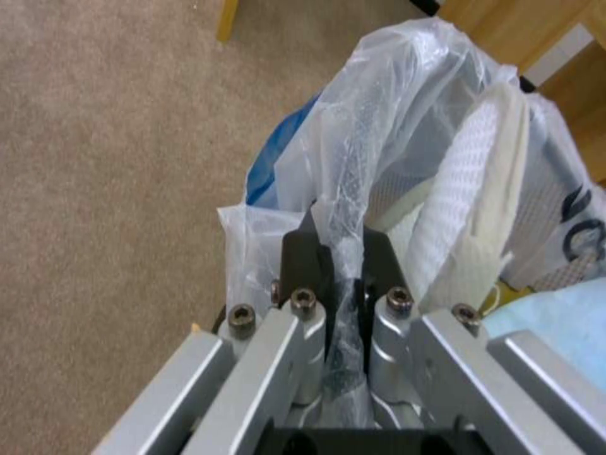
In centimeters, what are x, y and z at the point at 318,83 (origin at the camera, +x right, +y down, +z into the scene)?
(4.0, -27.0, 76.4)

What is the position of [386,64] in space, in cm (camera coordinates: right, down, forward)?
(3.4, -4.9, 12.3)

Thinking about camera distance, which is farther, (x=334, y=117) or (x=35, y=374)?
(x=35, y=374)

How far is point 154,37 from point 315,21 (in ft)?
1.467

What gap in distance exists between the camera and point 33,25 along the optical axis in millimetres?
478

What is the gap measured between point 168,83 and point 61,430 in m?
0.432

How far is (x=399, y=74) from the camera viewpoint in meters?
0.127

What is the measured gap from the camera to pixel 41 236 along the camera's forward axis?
15.58 inches

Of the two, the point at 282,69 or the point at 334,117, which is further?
the point at 282,69

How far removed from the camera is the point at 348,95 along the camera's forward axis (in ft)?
0.396

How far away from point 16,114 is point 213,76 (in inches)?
12.31

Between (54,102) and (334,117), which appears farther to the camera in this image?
(54,102)

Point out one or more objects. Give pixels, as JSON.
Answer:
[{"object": "small round bag-lined trash bin", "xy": [392, 127]}]

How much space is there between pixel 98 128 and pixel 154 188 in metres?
0.109

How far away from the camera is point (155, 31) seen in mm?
587

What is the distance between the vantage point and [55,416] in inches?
13.54

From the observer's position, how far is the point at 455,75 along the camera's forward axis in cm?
14.7

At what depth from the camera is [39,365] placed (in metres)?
0.353
